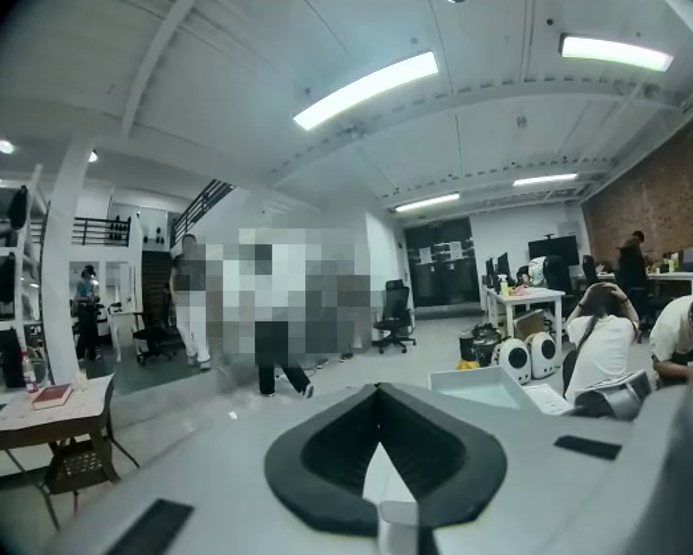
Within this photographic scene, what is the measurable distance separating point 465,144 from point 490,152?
52.8cm

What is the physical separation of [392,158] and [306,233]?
211.9 cm

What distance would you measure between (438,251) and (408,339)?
2.548 meters

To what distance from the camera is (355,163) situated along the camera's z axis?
2.685 metres

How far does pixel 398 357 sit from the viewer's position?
2.556 meters

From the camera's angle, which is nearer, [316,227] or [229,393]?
[229,393]

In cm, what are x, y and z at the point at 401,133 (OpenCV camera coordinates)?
(61.4, -174.4, 206.1)

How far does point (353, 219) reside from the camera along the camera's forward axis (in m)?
3.405

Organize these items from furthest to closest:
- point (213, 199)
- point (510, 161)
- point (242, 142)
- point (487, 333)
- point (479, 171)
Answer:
1. point (213, 199)
2. point (479, 171)
3. point (510, 161)
4. point (242, 142)
5. point (487, 333)

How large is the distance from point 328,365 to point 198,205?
5.250 m

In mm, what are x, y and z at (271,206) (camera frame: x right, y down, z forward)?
(-1471, -1370, 3753)

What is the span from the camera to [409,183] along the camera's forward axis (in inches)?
130.26

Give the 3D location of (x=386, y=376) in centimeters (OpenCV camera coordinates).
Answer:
(43.3, 111.1, 207.5)

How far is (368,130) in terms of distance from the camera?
6.181 ft

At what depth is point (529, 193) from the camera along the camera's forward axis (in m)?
3.016

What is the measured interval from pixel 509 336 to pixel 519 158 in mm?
2960

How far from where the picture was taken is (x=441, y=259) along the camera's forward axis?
177.36 inches

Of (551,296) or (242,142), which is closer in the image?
(551,296)

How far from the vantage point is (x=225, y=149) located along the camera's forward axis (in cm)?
203.5

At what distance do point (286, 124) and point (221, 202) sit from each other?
8.014ft

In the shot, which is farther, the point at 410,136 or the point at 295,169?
the point at 295,169

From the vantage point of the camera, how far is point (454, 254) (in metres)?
4.355

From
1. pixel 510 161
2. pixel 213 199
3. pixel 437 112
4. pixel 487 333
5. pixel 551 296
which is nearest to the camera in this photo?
pixel 551 296
